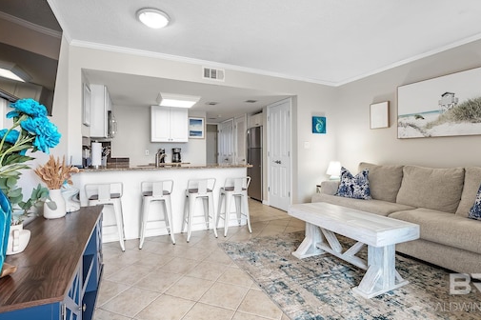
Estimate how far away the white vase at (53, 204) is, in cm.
187.4
